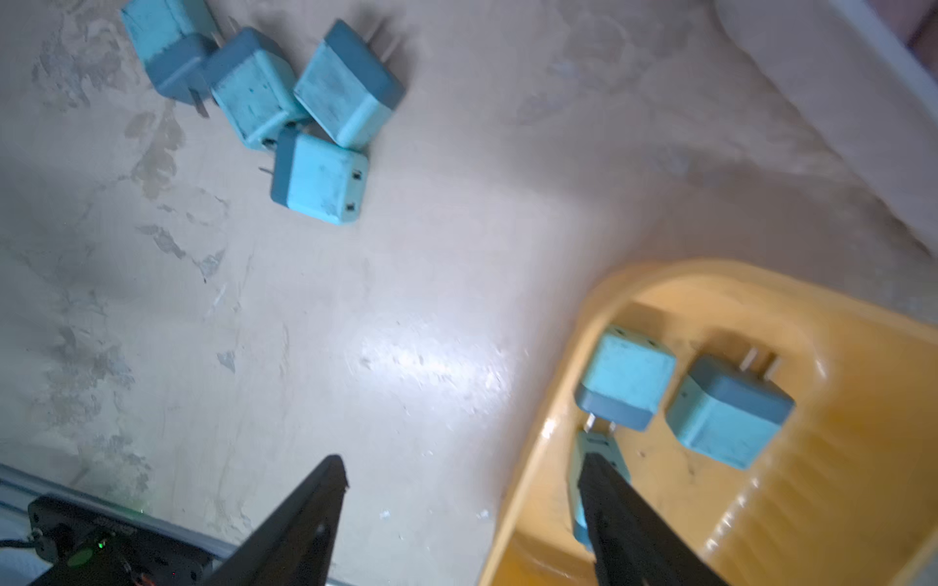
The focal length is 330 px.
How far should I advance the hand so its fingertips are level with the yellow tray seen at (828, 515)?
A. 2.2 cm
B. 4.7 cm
B
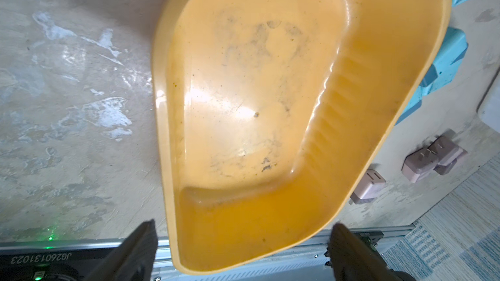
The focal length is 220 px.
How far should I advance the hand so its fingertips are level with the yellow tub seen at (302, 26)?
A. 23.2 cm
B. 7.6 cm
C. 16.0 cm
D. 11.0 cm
D
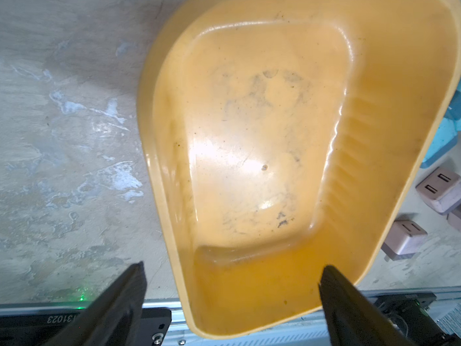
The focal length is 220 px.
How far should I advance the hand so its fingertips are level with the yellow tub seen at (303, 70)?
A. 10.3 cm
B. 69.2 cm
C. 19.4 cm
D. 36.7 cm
A
